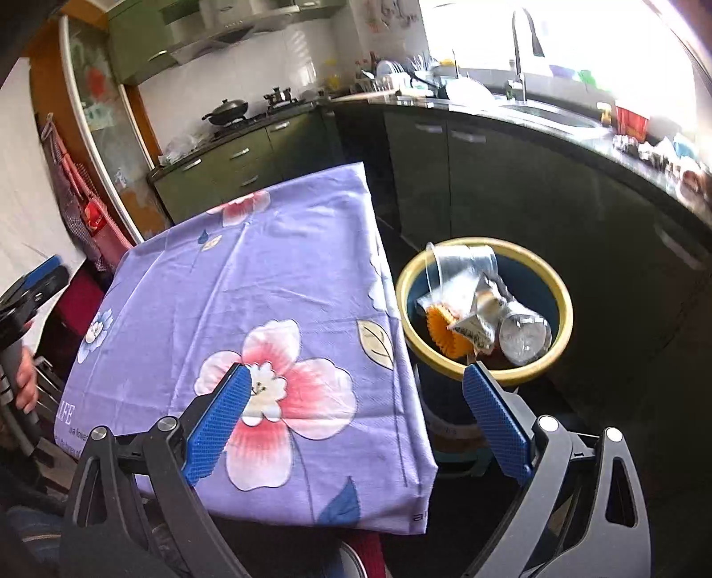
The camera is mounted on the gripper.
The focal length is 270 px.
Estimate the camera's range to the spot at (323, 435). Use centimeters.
18.9
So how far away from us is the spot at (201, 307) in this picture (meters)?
0.331
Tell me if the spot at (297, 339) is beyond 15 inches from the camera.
no
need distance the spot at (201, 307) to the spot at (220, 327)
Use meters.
0.064
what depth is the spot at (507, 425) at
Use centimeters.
7.0
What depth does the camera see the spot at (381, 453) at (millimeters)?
171
